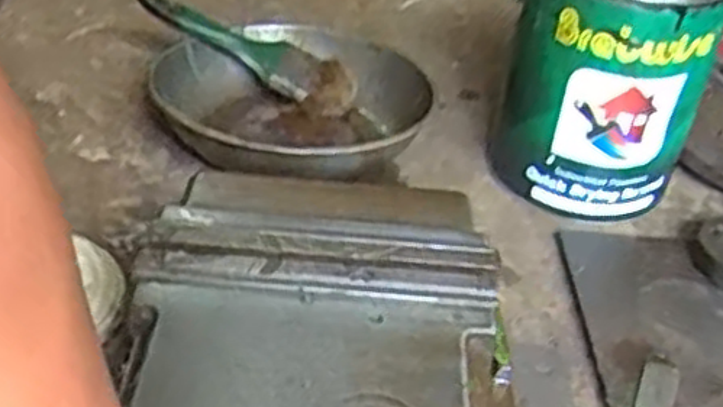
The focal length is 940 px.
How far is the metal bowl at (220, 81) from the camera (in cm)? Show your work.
Opposite edges: (145, 85), (430, 112)
Physical size ≈ 25.4 cm
Size in the image = √((430 - 145)² + (112 - 85)²) = 286 px
Depth = focal length × physical size / size in the image = 940 × 25.4 / 286 = 83.5 cm
